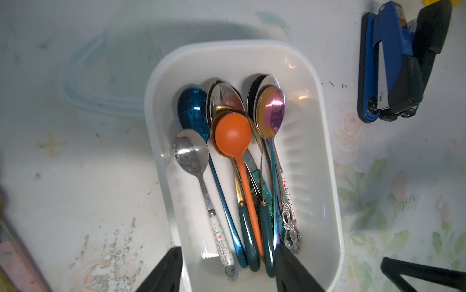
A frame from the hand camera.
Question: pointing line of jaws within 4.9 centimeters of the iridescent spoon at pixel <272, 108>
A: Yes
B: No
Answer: B

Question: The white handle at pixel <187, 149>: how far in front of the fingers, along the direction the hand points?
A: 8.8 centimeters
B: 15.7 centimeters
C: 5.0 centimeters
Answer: A

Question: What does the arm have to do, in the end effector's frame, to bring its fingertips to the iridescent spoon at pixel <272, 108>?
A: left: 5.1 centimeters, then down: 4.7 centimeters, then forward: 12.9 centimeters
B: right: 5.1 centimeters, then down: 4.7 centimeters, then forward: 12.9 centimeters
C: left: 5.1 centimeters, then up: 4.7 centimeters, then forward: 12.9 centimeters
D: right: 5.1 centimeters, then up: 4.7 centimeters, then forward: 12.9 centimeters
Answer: D

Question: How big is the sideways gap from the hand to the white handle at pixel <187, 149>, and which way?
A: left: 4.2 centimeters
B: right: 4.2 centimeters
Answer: A

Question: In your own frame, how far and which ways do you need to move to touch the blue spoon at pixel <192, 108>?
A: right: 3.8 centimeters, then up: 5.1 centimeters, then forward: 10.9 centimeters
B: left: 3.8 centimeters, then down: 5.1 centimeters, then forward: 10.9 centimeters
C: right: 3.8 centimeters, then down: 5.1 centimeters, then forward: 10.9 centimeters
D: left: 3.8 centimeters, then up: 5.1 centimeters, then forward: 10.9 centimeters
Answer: D

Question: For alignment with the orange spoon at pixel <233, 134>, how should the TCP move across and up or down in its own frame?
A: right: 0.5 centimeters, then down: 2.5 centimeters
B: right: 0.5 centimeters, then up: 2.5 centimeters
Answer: B

